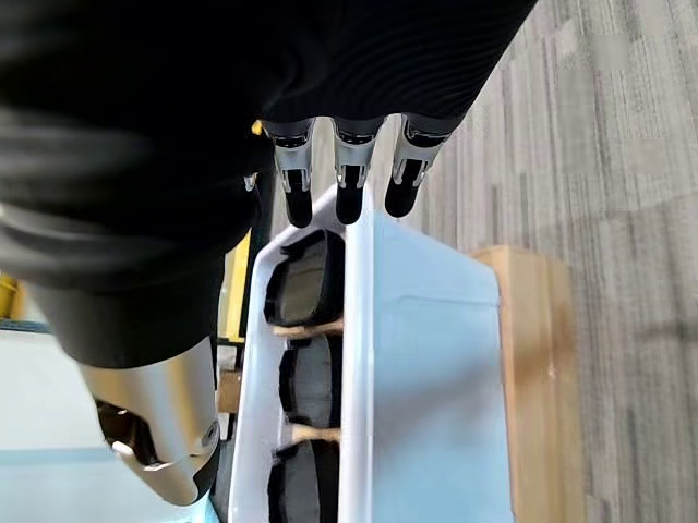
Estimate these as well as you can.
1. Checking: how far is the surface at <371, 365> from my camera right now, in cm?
30.5 cm
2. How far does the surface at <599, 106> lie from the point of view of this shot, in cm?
53.9 cm
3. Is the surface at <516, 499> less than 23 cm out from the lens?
no
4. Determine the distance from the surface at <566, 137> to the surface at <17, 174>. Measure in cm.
71.5 cm
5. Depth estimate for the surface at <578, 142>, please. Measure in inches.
21.9 in
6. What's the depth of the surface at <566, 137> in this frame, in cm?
57.3 cm
